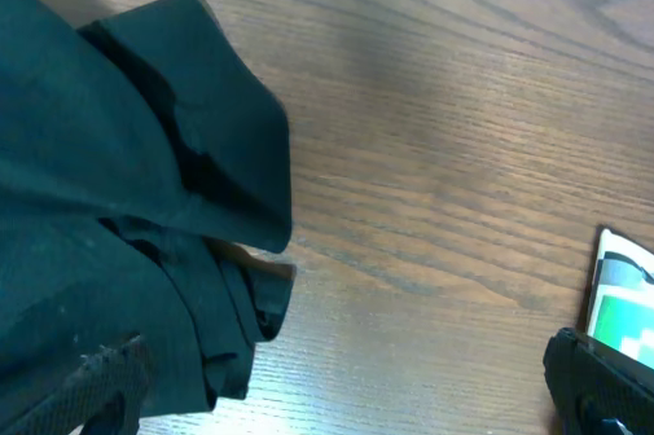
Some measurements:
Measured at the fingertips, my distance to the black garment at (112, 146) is 7.6 inches.
